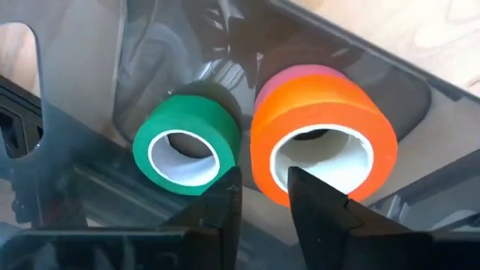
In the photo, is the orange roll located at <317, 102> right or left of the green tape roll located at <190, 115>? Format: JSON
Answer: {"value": "right"}
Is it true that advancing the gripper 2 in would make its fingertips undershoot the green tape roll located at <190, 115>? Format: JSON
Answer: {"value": false}
